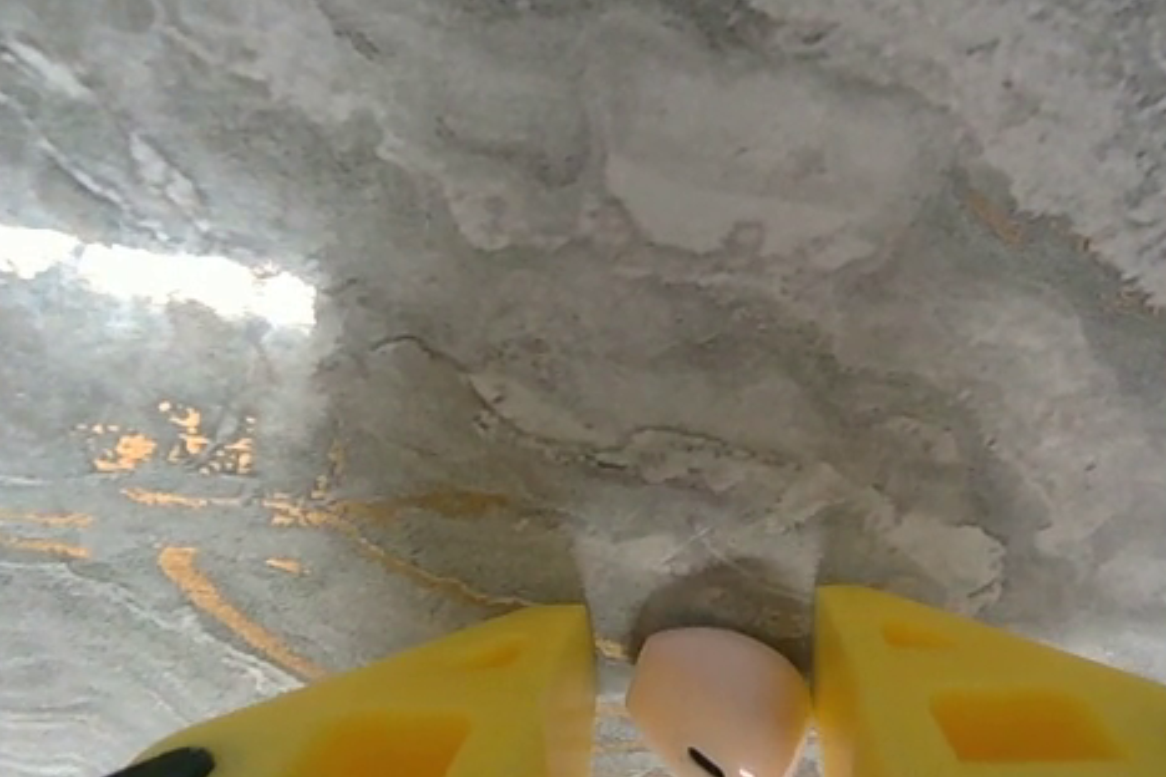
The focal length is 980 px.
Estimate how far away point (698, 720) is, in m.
0.09
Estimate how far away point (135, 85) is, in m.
0.07
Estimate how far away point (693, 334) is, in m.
0.08
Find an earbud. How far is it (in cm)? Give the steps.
Position in the image: (721, 706)
Edges: (671, 768), (801, 680)
Span in the image = sqrt((801 - 671)^2 + (768 - 680)^2) = 157 px
Real span: about 1.4 cm
Distance = focal length * real span / span in the image = 980 * 1.4 / 157 = 8.7 cm
